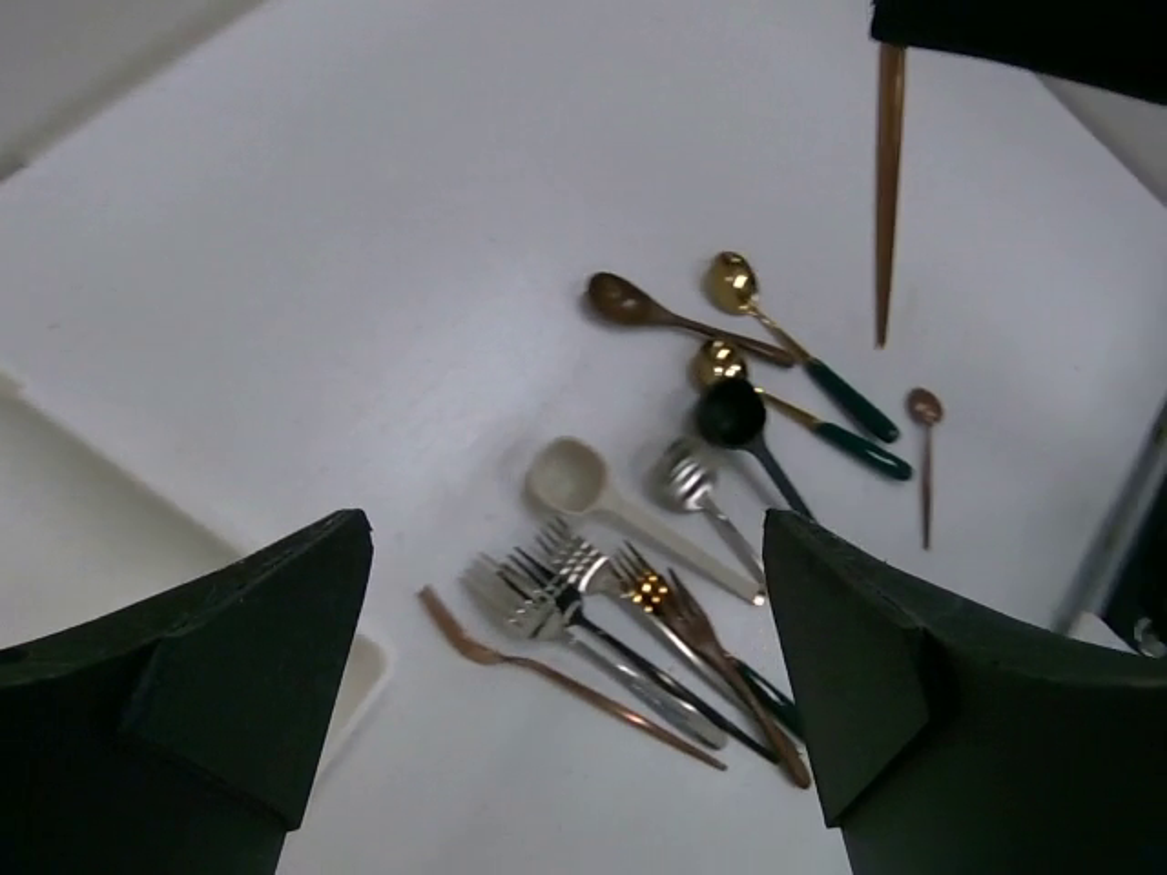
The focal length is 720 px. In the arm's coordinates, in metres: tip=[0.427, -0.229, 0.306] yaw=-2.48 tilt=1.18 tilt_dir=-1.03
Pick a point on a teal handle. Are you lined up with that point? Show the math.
Teal handle: pixel (861, 411)
Where the gripper would land if it went straight down: (452, 604)
Gap right in the image ≈ 0.283 m
Gap up in the image ≈ 0.137 m
Image right, in the arm's axes = (cos(yaw), sin(yaw)) = (cos(-2.48), sin(-2.48)) = (-0.789, -0.614)
Image up, in the arm's axes = (-sin(yaw), cos(yaw)) = (0.614, -0.789)
Move = gap right * image right + gap up * image up = 0.283 * (-0.789, -0.614) + 0.137 * (0.614, -0.789) = (-0.139, -0.282) m
New position = tip + move = (0.427, -0.229) + (-0.139, -0.282) = (0.288, -0.511) m
Length of the move = sqrt((-0.139)^2 + (-0.282)^2) = 0.314 m
Lined up (within 0.02 m)? 0.314 >= 0.02, so no
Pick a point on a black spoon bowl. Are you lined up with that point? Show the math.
Black spoon bowl: pixel (732, 409)
Where the gripper would land if it went straight down: (452, 604)
Gap right in the image ≈ 0.173 m
Gap up in the image ≈ 0.125 m
Image right, in the arm's axes = (cos(yaw), sin(yaw)) = (cos(-2.48), sin(-2.48)) = (-0.789, -0.614)
Image up, in the arm's axes = (-sin(yaw), cos(yaw)) = (0.614, -0.789)
Move = gap right * image right + gap up * image up = 0.173 * (-0.789, -0.614) + 0.125 * (0.614, -0.789) = (-0.060, -0.205) m
New position = tip + move = (0.427, -0.229) + (-0.060, -0.205) = (0.367, -0.434) m
Length of the move = sqrt((-0.060)^2 + (-0.205)^2) = 0.214 m
Lined up (within 0.02 m)? 0.214 >= 0.02, so no
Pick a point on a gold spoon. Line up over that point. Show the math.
Gold spoon: pixel (732, 281)
Where the gripper would land if it went straight down: (452, 604)
Gap right in the image ≈ 0.183 m
Gap up in the image ≈ 0.222 m
Image right, in the arm's axes = (cos(yaw), sin(yaw)) = (cos(-2.48), sin(-2.48)) = (-0.789, -0.614)
Image up, in the arm's axes = (-sin(yaw), cos(yaw)) = (0.614, -0.789)
Move = gap right * image right + gap up * image up = 0.183 * (-0.789, -0.614) + 0.222 * (0.614, -0.789) = (-0.008, -0.288) m
New position = tip + move = (0.427, -0.229) + (-0.008, -0.288) = (0.419, -0.517) m
Length of the move = sqrt((-0.008)^2 + (-0.288)^2) = 0.288 m
Lined up before moving (within 0.02 m)? 0.288 >= 0.02, so no
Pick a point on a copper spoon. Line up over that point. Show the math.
Copper spoon: pixel (617, 301)
Where the gripper would land if it went straight down: (452, 604)
Gap right in the image ≈ 0.096 m
Gap up in the image ≈ 0.193 m
Image right, in the arm's axes = (cos(yaw), sin(yaw)) = (cos(-2.48), sin(-2.48)) = (-0.789, -0.614)
Image up, in the arm's axes = (-sin(yaw), cos(yaw)) = (0.614, -0.789)
Move = gap right * image right + gap up * image up = 0.096 * (-0.789, -0.614) + 0.193 * (0.614, -0.789) = (0.043, -0.211) m
New position = tip + move = (0.427, -0.229) + (0.043, -0.211) = (0.470, -0.440) m
Length of the move = sqrt(0.043^2 + (-0.211)^2) = 0.215 m
Lined up before moving (within 0.02 m)? 0.215 >= 0.02, so no
